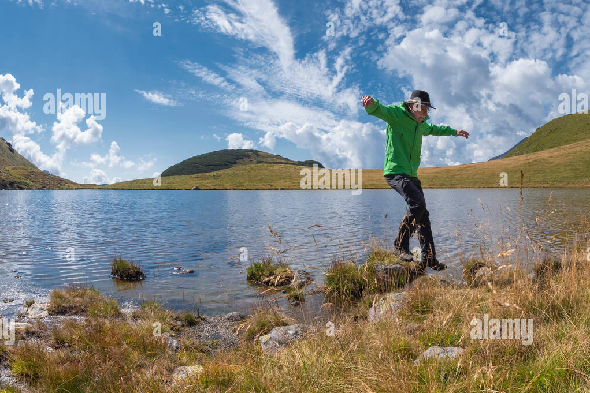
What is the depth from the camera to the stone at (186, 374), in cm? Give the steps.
Opposite edges: (172, 374), (203, 370)
Real span across the view: about 37.7 cm
Span in pixels = sqrt((203 - 172)^2 + (374 - 370)^2) = 31 px
Focal length: about 340 px
Distance = focal length * real span / span in pixels = 340 * 37.7 / 31 = 413.5 cm
